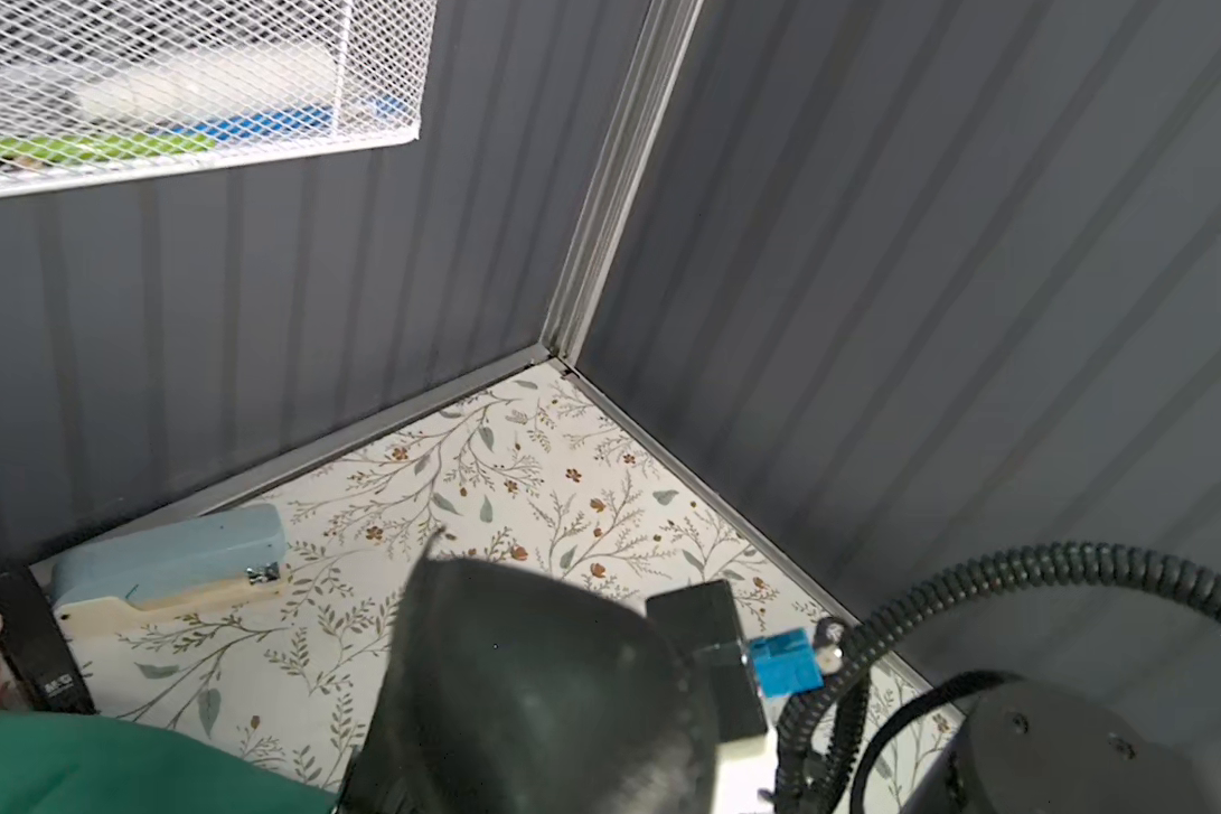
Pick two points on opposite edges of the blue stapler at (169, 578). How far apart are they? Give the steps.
True span ≈ 6.6 cm
Edges: (158, 528), (179, 617)
Span in the image = √((179 - 158)² + (617 - 528)²) = 91 px
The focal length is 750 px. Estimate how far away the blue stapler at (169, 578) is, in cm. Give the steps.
Distance from the camera = focal length × true span / span in the image = 750 × 6.6 / 91 = 54.4 cm
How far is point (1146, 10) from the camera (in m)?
0.508
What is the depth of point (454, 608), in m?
0.083
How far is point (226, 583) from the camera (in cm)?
55.4
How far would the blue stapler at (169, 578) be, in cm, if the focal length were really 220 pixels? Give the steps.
Distance from the camera = focal length × true span / span in the image = 220 × 6.6 / 91 = 16.0 cm
